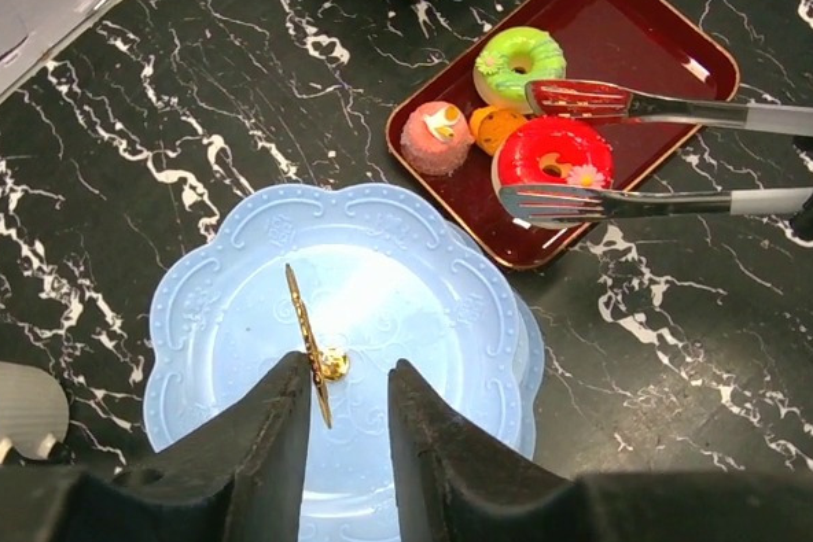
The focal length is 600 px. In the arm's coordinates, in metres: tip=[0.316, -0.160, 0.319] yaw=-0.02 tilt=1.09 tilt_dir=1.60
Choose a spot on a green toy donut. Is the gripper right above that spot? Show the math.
Green toy donut: pixel (522, 55)
Going straight down, the gripper lands at: (372, 385)
Error right in the picture ≈ 0.106 m
Error up in the picture ≈ 0.261 m
Picture right, in the arm's axes = (cos(yaw), sin(yaw)) = (cos(-0.02), sin(-0.02)) = (1.000, -0.020)
Picture up, in the arm's axes = (-sin(yaw), cos(yaw)) = (0.020, 1.000)
Move = error right × picture right + error up × picture up = 0.106 × (1.000, -0.020) + 0.261 × (0.020, 1.000) = (0.111, 0.259) m
Target = tip + move = (0.316, -0.160) + (0.111, 0.259) = (0.427, 0.099) m
Distance to move = √(0.111² + 0.259²) = 0.282 m
Lined up (within 0.02 m)? 0.282 ≥ 0.02, so no
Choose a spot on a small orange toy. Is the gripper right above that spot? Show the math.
Small orange toy: pixel (493, 122)
Going straight down, the gripper lands at: (372, 385)
Error right in the picture ≈ 0.081 m
Error up in the picture ≈ 0.207 m
Picture right, in the arm's axes = (cos(yaw), sin(yaw)) = (cos(-0.02), sin(-0.02)) = (1.000, -0.020)
Picture up, in the arm's axes = (-sin(yaw), cos(yaw)) = (0.020, 1.000)
Move = error right × picture right + error up × picture up = 0.081 × (1.000, -0.020) + 0.207 × (0.020, 1.000) = (0.085, 0.205) m
Target = tip + move = (0.316, -0.160) + (0.085, 0.205) = (0.401, 0.045) m
Distance to move = √(0.085² + 0.205²) = 0.222 m
Lined up (within 0.02 m)? 0.222 ≥ 0.02, so no
